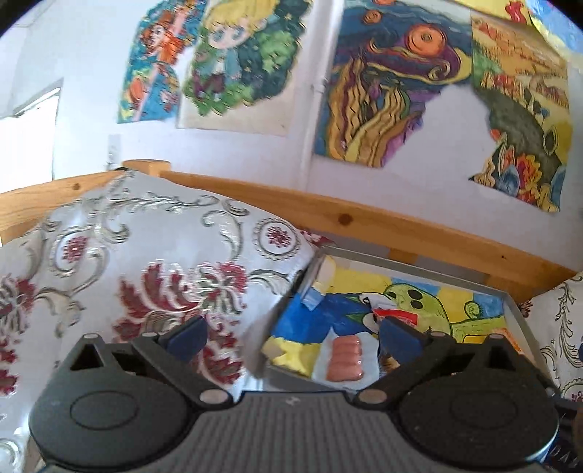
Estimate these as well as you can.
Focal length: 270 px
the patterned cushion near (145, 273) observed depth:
26 centimetres
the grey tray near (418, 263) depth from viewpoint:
41 centimetres
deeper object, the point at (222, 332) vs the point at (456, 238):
The point at (456, 238)
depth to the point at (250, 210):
37 centimetres
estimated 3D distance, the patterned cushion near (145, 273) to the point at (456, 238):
44 centimetres
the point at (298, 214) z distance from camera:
44 centimetres
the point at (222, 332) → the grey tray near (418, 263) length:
32 centimetres
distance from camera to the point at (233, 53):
44 centimetres
